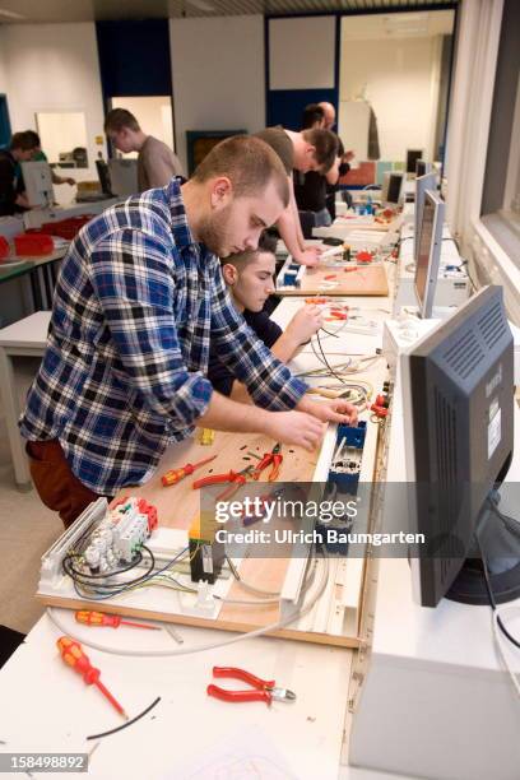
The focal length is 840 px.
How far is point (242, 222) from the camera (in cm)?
159.5
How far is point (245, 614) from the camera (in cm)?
131.9
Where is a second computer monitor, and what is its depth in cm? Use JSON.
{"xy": [428, 252], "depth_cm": 217.1}
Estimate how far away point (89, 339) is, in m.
1.591
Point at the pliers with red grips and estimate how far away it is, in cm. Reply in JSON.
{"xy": [252, 695], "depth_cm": 120.6}
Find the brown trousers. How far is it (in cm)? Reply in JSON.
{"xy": [57, 481], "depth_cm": 177.2}
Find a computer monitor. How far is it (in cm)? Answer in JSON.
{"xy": [462, 451], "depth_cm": 104.8}
